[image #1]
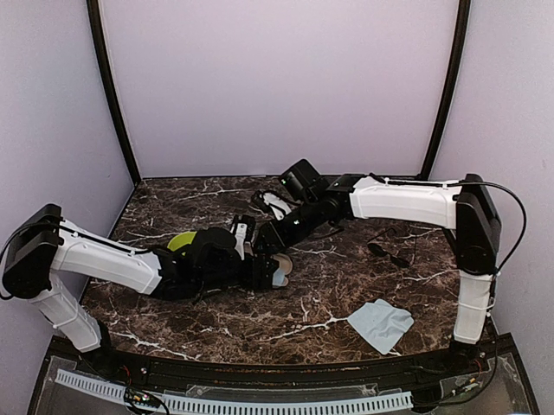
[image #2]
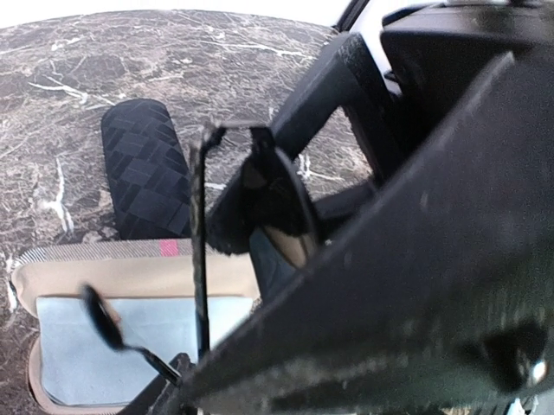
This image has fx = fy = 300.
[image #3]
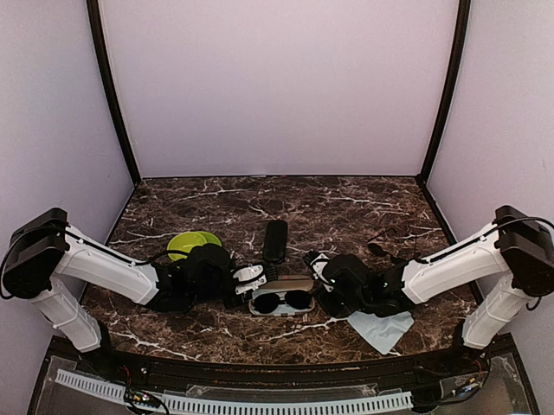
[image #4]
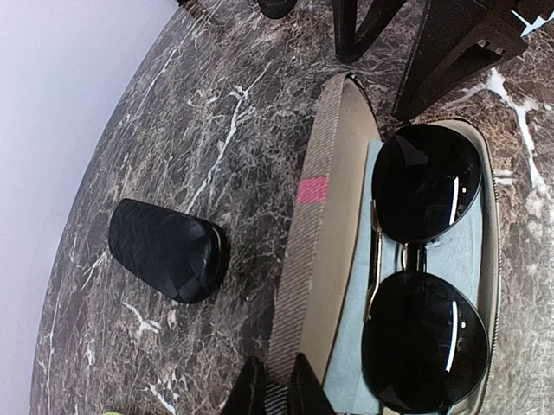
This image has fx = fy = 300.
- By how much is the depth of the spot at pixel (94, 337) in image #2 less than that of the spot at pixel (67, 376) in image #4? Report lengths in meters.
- 0.147 m.
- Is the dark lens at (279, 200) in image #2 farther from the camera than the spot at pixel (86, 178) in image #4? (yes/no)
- No.
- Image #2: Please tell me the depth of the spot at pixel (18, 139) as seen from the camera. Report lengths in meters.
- 0.195 m.
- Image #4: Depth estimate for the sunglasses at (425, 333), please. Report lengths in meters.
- 0.098 m.
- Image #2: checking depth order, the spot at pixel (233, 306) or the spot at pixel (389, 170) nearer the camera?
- The spot at pixel (389, 170).
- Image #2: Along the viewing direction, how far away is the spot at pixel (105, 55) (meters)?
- 0.288 m.
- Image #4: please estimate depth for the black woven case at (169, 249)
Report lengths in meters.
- 0.194 m.
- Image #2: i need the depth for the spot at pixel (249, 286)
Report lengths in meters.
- 0.185 m.
